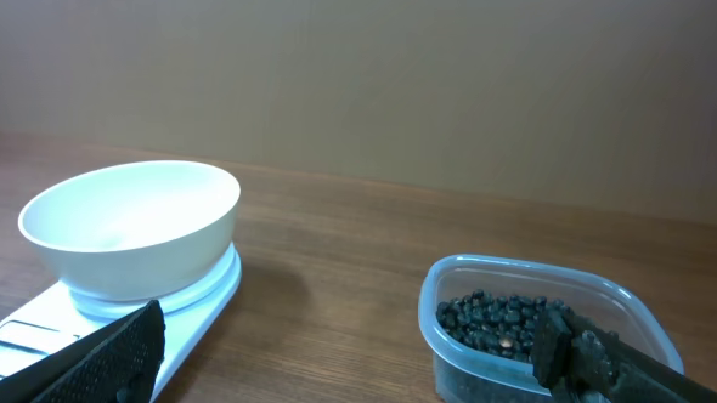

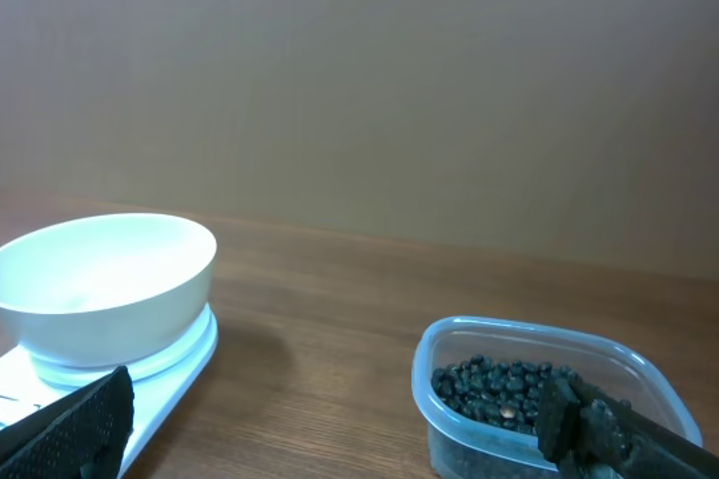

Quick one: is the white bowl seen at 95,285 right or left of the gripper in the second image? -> left
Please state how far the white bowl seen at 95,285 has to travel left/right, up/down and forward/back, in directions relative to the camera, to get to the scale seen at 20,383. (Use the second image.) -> left 0.4 inches; down 2.5 inches; back 3.1 inches
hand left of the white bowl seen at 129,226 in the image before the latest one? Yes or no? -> no
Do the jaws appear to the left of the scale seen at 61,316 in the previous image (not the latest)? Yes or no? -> no
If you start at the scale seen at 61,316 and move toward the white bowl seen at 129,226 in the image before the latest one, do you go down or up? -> up
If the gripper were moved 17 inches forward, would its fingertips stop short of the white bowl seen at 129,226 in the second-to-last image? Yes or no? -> no
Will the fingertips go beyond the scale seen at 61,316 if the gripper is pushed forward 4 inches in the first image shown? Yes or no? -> no
